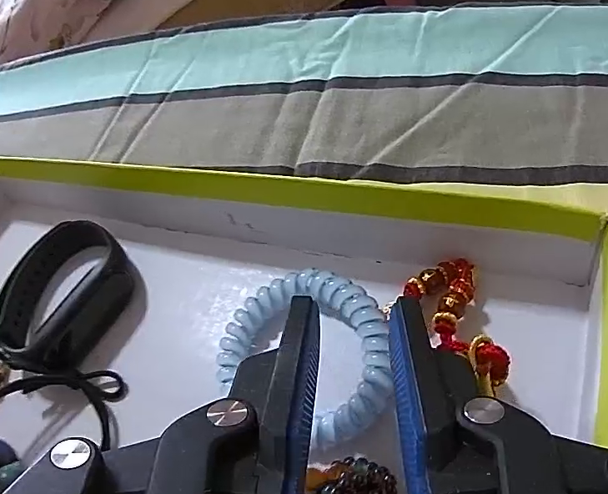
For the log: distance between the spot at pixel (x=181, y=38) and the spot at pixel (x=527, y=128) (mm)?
Around 200 millimetres, point to point.
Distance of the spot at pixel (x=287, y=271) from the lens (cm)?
That's 16.9 centimetres.
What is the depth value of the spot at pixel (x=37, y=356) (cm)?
I'd estimate 16.0 centimetres.
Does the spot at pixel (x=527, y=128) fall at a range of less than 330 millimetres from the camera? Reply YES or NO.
YES
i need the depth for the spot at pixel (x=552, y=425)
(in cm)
Somewhere near 11.9 centimetres.
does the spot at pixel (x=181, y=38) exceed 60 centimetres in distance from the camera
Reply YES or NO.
NO
